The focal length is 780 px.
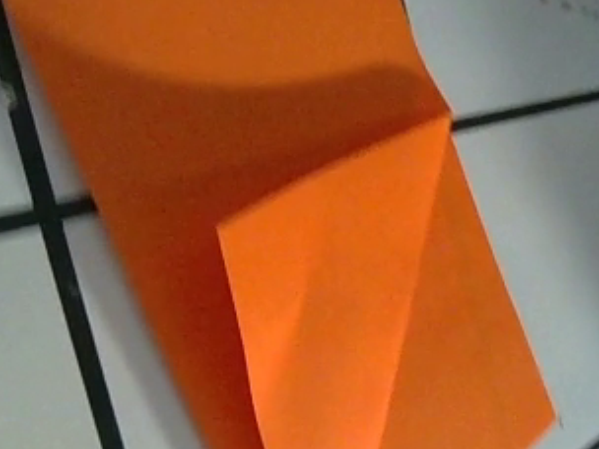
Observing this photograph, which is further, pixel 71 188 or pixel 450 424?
pixel 450 424

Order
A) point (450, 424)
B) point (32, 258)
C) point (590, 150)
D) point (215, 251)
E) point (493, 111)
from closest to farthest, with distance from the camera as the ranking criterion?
1. point (32, 258)
2. point (215, 251)
3. point (450, 424)
4. point (493, 111)
5. point (590, 150)

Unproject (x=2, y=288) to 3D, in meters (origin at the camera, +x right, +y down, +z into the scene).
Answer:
(-0.048, 0.011, 0.129)

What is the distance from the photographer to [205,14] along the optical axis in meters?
0.159

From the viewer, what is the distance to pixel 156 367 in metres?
0.143

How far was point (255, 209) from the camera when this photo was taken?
15.6 cm

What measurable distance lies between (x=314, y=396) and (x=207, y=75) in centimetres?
6.8

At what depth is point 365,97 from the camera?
0.600ft

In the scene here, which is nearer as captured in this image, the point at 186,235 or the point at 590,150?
the point at 186,235

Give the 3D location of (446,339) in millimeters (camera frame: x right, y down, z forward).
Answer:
(36, 28, 189)

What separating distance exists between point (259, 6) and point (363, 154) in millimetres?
39

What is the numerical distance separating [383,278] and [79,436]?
7.5cm

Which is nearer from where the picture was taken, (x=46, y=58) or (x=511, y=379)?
(x=46, y=58)

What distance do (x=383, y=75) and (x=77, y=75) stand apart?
0.250 feet

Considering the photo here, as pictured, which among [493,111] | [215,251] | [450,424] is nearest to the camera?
[215,251]

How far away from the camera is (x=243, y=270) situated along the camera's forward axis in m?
0.150

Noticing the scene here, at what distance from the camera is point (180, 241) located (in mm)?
149

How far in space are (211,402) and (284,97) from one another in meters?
0.066

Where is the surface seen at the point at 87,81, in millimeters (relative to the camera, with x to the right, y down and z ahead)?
(-38, -25, 141)

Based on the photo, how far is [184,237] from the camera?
150mm

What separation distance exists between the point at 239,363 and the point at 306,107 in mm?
58

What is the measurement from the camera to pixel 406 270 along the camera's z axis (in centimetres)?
18.2

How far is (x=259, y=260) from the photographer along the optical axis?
0.153 m
